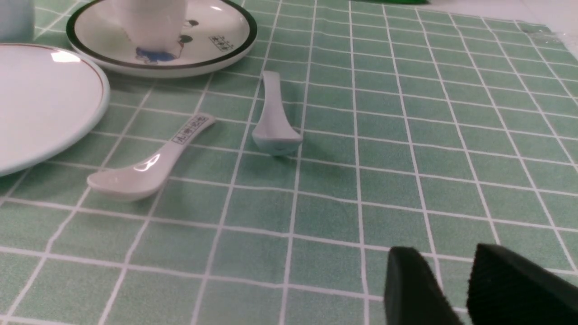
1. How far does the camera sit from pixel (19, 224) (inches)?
10.3 inches.
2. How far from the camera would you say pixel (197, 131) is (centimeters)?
33.4 centimeters.
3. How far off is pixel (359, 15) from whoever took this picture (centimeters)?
56.1 centimeters.
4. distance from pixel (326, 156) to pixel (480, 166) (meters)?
0.134 meters.
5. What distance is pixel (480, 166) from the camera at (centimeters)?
35.5 centimeters.
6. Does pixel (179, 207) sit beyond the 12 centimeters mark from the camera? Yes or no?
Yes.
